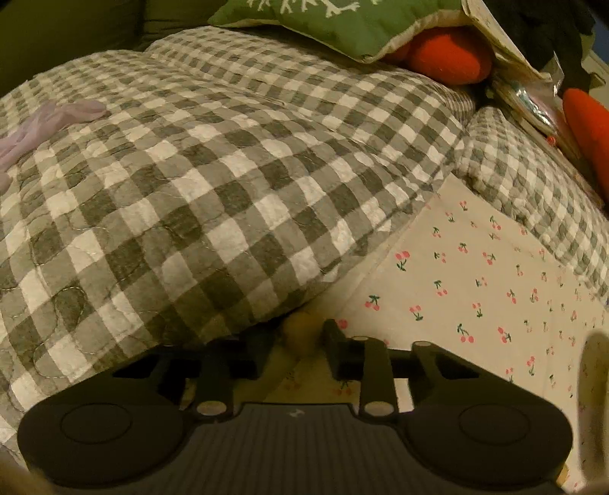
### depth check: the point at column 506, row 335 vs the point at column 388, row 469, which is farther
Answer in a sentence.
The point at column 506, row 335, it's more distant.

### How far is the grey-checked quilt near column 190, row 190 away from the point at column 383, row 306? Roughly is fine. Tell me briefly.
Straight line: 5 inches.

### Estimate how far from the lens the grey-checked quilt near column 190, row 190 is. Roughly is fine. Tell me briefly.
Roughly 5 inches.

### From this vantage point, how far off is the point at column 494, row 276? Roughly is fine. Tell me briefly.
Approximately 8 inches.

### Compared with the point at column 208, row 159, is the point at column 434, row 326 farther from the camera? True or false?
true

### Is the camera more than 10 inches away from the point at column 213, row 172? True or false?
false

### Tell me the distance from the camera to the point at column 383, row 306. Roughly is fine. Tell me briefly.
Roughly 7 inches from the viewpoint.

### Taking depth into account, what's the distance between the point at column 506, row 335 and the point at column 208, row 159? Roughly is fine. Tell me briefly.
Around 10 inches, point to point.

